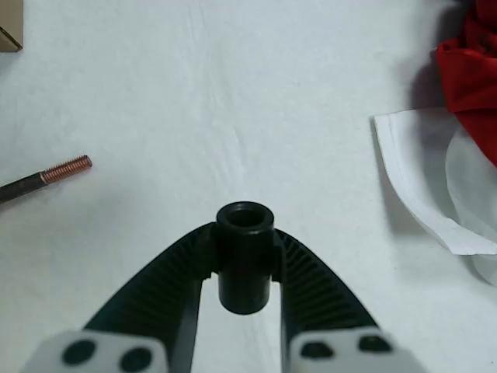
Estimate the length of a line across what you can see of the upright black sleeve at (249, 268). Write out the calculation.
Physical size: about 4.4 cm
Opposite edges: (248, 201), (250, 313)
Size in the image = sqrt((250 - 248)^2 + (313 - 201)^2) = 112 px
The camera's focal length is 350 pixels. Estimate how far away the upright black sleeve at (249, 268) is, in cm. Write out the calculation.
Depth = focal length * physical size / size in the image = 350 * 4.4 / 112 = 13.8 cm
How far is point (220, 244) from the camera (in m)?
0.126
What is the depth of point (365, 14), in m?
0.260
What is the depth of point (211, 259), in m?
0.123
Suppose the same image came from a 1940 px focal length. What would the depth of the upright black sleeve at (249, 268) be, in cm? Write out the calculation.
Depth = focal length * physical size / size in the image = 1940 * 4.4 / 112 = 76.2 cm
